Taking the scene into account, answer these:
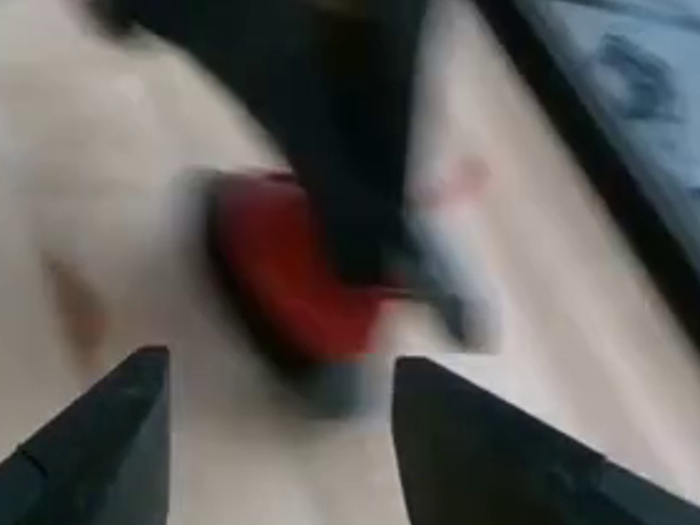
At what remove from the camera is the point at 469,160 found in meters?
0.29

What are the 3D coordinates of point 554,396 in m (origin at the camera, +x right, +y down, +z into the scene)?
(0.058, 0.039, 0.250)

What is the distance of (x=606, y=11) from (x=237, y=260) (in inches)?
105.74

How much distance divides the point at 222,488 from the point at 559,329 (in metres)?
0.14

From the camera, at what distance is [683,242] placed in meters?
0.31

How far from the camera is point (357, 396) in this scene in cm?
20.4

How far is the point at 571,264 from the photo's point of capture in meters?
0.29

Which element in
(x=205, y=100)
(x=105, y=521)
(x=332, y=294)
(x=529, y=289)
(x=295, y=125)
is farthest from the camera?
(x=529, y=289)

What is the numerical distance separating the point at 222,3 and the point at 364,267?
6.3 cm

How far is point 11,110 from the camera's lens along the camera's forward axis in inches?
7.32

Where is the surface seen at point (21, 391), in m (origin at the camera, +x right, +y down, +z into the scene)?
(-0.065, 0.026, 0.152)

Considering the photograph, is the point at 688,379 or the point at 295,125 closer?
the point at 295,125

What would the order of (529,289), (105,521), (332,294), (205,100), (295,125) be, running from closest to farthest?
(105,521) < (295,125) < (332,294) < (205,100) < (529,289)

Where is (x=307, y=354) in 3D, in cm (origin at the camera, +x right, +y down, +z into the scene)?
(-1.1, 2.2, 19.6)

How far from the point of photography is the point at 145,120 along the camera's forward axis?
21.1cm

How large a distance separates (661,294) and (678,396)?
4.4 centimetres

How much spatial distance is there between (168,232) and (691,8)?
3272 mm

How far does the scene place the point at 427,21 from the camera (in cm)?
14.0

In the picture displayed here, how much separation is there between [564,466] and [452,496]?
0.01m

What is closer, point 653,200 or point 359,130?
point 359,130

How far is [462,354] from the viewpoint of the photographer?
236 mm

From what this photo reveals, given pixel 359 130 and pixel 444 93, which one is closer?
pixel 359 130

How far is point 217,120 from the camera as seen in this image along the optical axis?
0.749 ft
